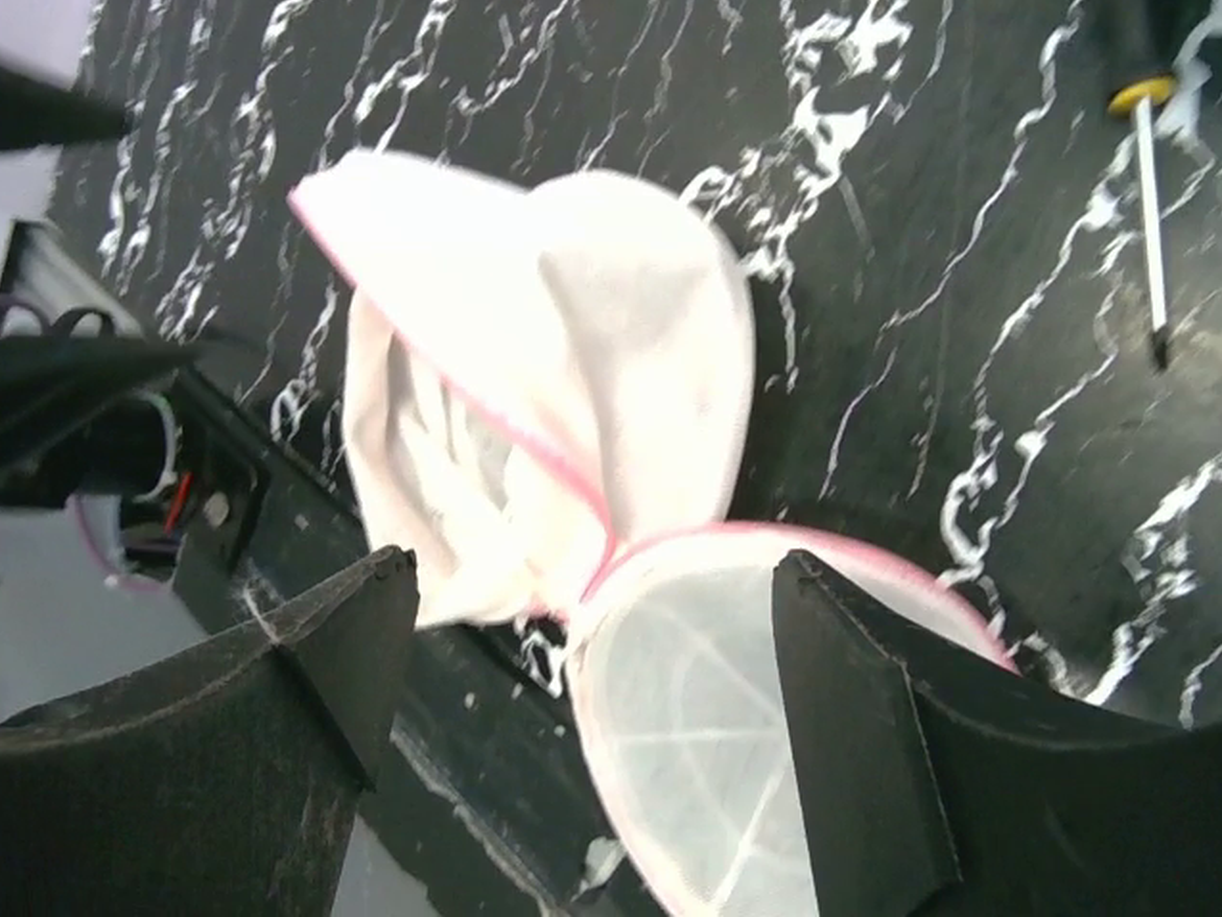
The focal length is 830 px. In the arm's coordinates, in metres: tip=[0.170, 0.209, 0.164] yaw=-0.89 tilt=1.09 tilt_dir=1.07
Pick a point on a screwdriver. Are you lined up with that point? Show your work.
Screwdriver: pixel (1142, 83)
Going straight down, the gripper lands at: (877, 549)
Offset right in the picture ~ 0.083 m
Offset up in the picture ~ 0.125 m
Picture right, in the arm's axes = (cos(yaw), sin(yaw)) = (cos(-0.89), sin(-0.89)) = (0.629, -0.777)
Picture up, in the arm's axes = (-sin(yaw), cos(yaw)) = (0.777, 0.629)
Move = offset right * picture right + offset up * picture up = 0.083 * (0.629, -0.777) + 0.125 * (0.777, 0.629) = (0.149, 0.014) m
Target = tip + move = (0.170, 0.209) + (0.149, 0.014) = (0.319, 0.223) m
Distance to move = sqrt(0.149**2 + 0.014**2) = 0.150 m
Lined up (within 0.02 m)? 0.150 >= 0.02, so no
